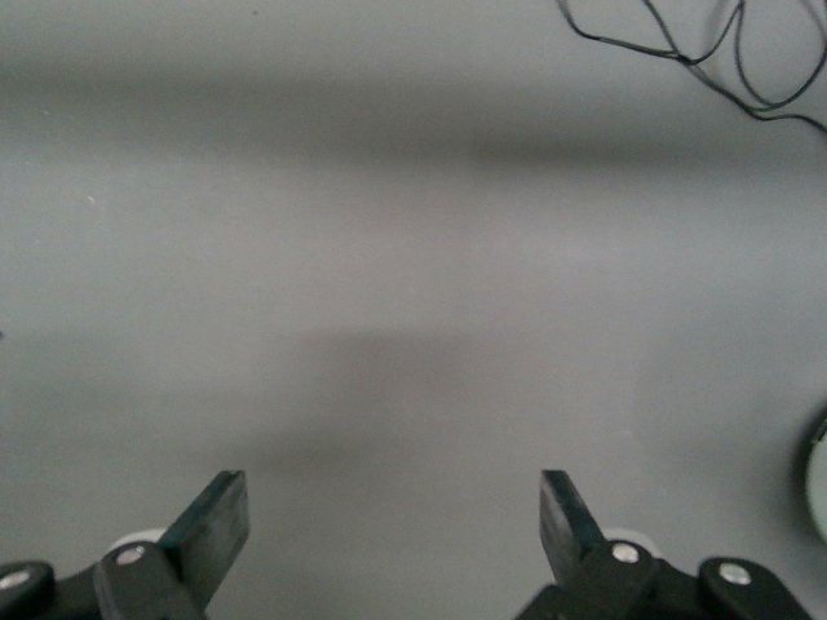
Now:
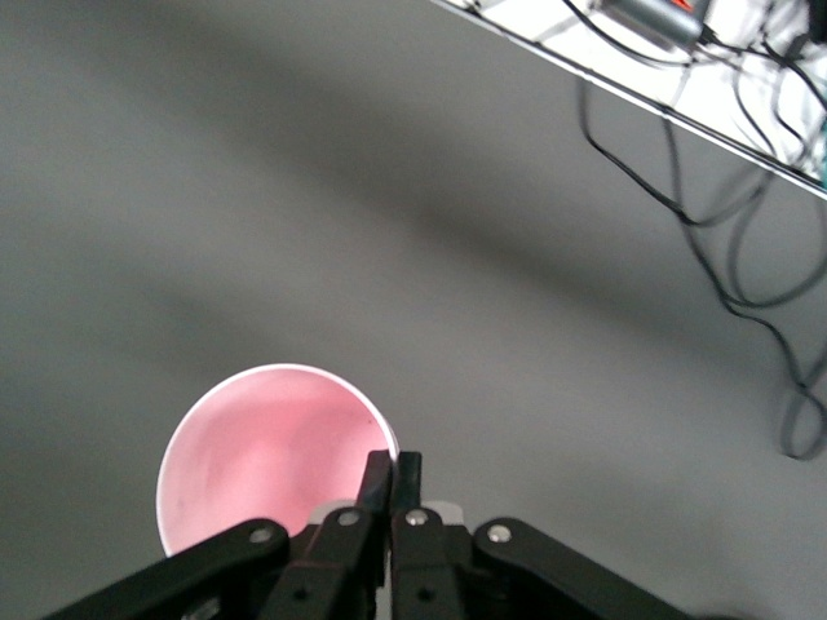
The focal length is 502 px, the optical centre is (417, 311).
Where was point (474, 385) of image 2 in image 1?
[570, 267]
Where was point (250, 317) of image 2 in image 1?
[374, 285]
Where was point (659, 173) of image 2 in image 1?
[649, 34]
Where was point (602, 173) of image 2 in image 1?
[603, 55]
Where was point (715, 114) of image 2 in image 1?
out of view
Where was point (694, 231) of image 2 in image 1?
[699, 68]
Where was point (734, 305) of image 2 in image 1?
[761, 113]
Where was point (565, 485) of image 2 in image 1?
[679, 320]
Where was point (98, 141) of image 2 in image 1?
[214, 200]
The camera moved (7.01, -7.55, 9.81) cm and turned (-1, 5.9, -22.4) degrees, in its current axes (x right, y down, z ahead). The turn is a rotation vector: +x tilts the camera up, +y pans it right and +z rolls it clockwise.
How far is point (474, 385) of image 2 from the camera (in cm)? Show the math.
In image 1: (570, 267)
Lens distortion: small
With the camera's turn undone = (570, 267) rotated by (1, -5.9, 22.4) degrees = (523, 310)
Disparity in y = 310 - 385 = -75 px
Pixels from centre = 310 - 311 = -1 px
Depth = (focal length · move down - pixels from centre · move ahead) / disparity = (502 · (-7.55) - (-1) · 9.81) / (-75) = (-3790.1 - (-9.81)) / (-75) = -3780.29 / (-75) = 50.4 cm
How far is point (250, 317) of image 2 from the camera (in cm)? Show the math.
In image 1: (374, 285)
Lens distortion: small
With the camera's turn undone = (374, 285) rotated by (1, -5.9, 22.4) degrees = (338, 251)
Disparity in x = 338 - 250 = 88 px
Pixels from centre = 338 - 417 = -79 px
Depth = (focal length · move right - pixels from centre · move ahead) / disparity = (502 · 7.01 - (-79) · 9.81) / 88 = (3519.02 - (-774.99)) / 88 = 4294.01 / 88 = 48.8 cm
